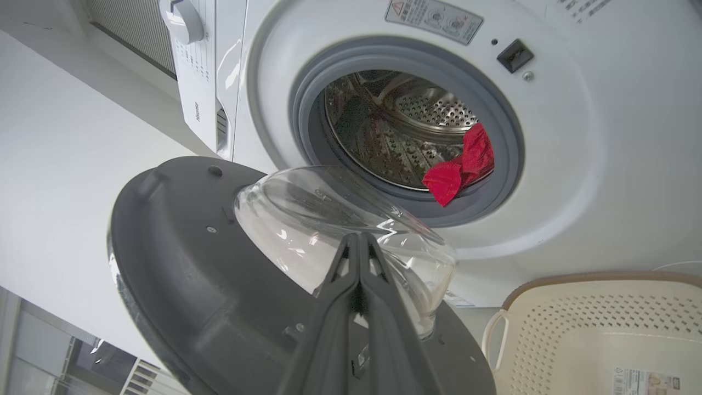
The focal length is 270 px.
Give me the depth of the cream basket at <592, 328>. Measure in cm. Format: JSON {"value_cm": 45.6}
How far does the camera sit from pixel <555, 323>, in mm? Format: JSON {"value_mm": 485}
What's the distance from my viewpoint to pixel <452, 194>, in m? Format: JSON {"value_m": 0.473}
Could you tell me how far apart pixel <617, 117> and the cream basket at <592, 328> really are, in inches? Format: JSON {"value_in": 16.5}
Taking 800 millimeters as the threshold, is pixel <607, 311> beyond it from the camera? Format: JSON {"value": false}
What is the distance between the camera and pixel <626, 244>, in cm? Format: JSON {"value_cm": 31.5}
